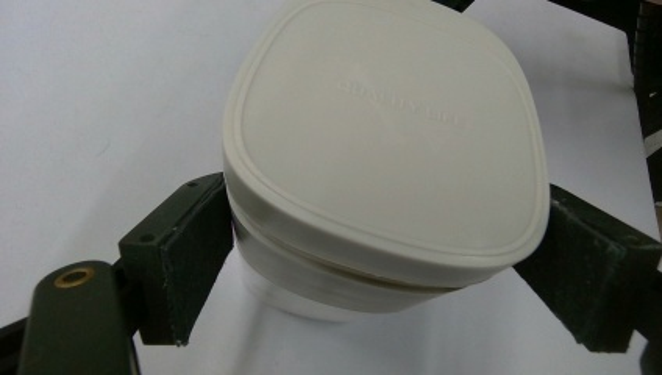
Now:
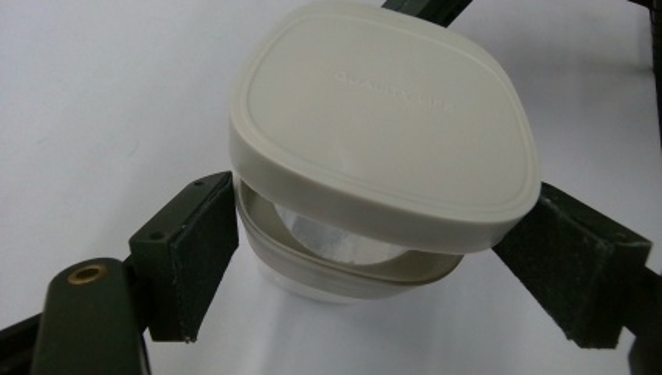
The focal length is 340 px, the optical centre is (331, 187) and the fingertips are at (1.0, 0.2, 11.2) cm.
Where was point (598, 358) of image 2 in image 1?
out of view
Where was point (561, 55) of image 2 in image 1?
[549, 71]
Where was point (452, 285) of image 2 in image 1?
[444, 298]
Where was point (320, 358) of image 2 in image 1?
out of view
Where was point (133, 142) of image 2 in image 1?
[104, 141]
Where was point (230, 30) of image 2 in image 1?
[216, 28]
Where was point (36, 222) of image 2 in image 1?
out of view
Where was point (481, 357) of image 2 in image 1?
out of view
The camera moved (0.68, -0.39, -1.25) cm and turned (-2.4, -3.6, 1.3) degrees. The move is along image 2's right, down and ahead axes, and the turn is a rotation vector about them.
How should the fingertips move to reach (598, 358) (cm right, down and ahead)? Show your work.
Same point in image 1: out of view, so can't triangulate
Depth ≈ 19.1 cm
Right of the camera ≈ 15.2 cm
Down from the camera ≈ 9.7 cm
Offset = (right, down, depth) − fingertips = (15.2, 9.7, 19.1) − (1.0, 0.2, 11.2) = (14.2, 9.5, 7.9) cm
Between the fingers? no
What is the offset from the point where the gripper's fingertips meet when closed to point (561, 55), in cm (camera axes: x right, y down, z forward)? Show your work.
Same point in image 1: (549, 71)
Lens distortion: small
With the camera's turn undone = (549, 71) rotated by (2.4, 3.6, -1.3) degrees = (581, 44)
Shift in x = 581 − 561 = 20 px
Pixels from centre = 581 − 331 = 250 px
Depth = (focal length × move right − pixels from centre × move ahead) ÷ shift = (340 × 0.68 − 250 × (-1.25)) ÷ 20 = (231.2 − (-312.5)) ÷ 20 = 543.7 ÷ 20 = 27.2 cm
Right of the camera ≈ 18.7 cm
Down from the camera ≈ -10.7 cm
Offset = (right, down, depth) − fingertips = (18.7, -10.7, 27.2) − (1.0, 0.2, 11.2) = (17.7, -10.9, 16.0) cm
Between the fingers? no
